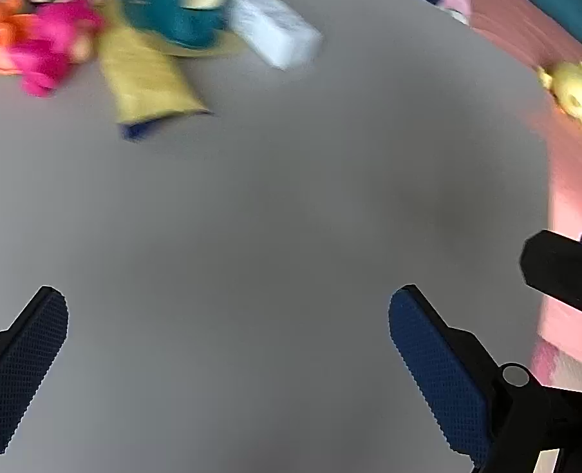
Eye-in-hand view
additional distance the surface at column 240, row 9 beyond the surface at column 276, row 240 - 5.2cm.
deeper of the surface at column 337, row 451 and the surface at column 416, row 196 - The surface at column 416, row 196.
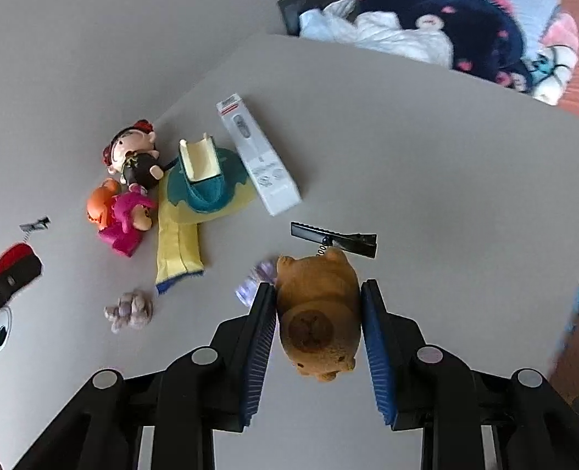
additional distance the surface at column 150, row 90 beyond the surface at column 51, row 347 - 13.0cm.
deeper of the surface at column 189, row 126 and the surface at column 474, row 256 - The surface at column 189, row 126.
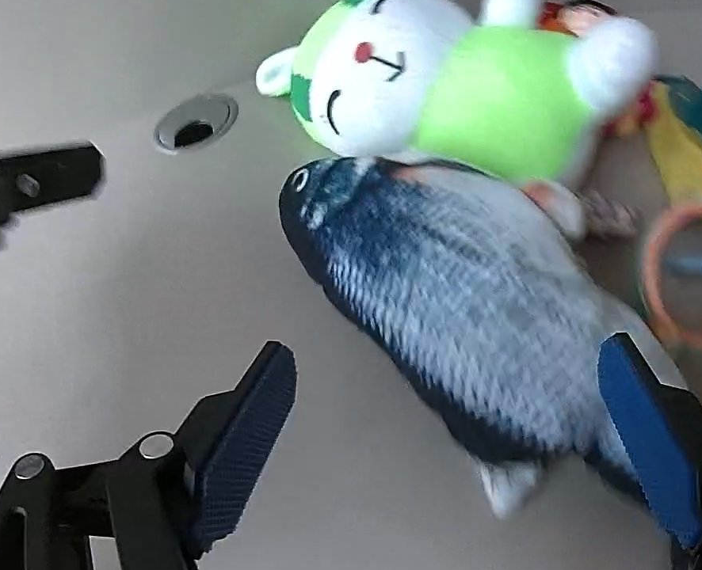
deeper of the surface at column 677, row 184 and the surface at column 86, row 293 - The surface at column 86, row 293.
